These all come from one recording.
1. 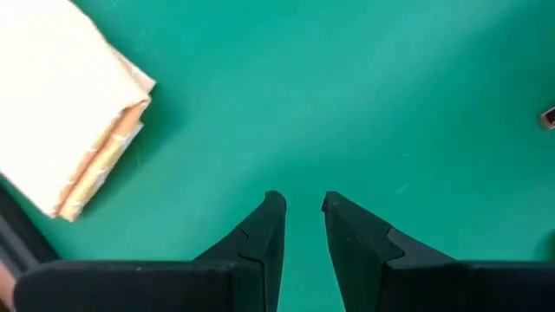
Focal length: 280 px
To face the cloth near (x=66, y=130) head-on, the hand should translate 15 cm to the left and 1 cm up.
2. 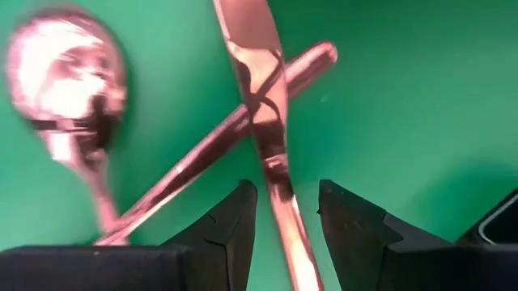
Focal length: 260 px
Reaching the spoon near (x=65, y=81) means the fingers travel 8 cm to the left, 5 cm up and 0 cm back.
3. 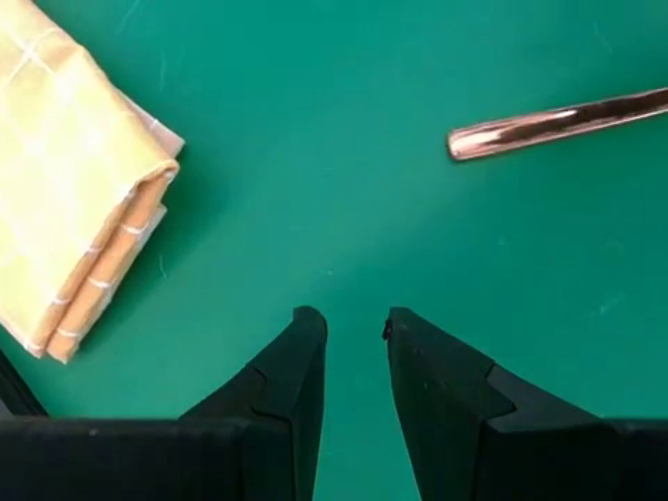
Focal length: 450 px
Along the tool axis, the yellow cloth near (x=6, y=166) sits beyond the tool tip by 12 cm.
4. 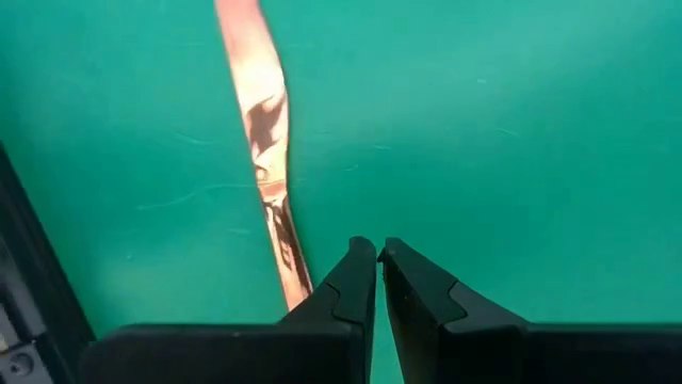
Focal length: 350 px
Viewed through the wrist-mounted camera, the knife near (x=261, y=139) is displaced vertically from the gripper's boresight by 3 cm up.
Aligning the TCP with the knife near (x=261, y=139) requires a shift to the left.
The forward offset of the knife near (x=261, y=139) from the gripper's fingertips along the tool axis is 4 cm.
